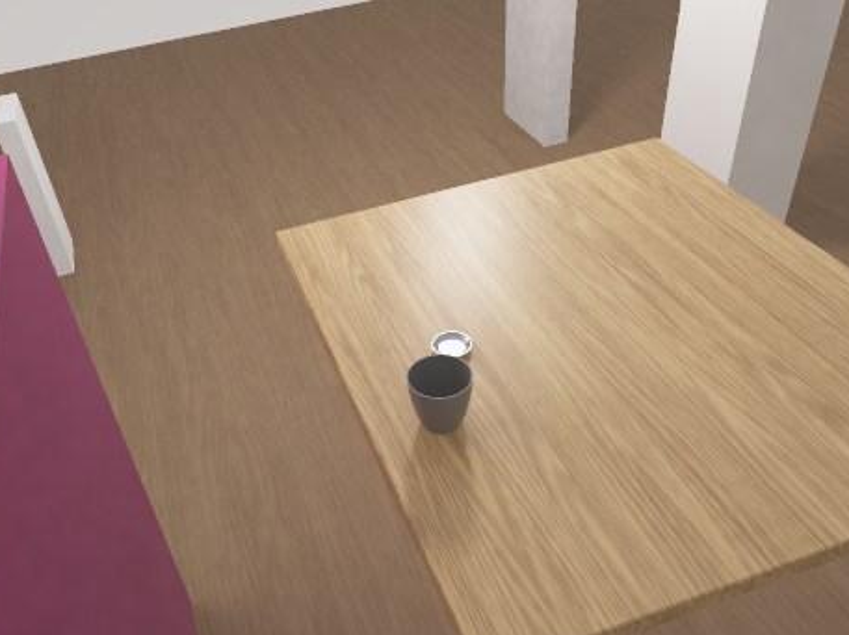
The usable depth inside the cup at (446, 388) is 7 cm.
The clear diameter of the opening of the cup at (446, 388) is 7 cm.
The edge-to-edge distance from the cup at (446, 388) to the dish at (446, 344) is 8 cm.
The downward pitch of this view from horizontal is 38 degrees.
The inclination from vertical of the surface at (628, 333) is 90 degrees.
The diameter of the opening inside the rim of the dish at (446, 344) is 5 cm.
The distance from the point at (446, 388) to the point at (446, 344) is 11 cm.
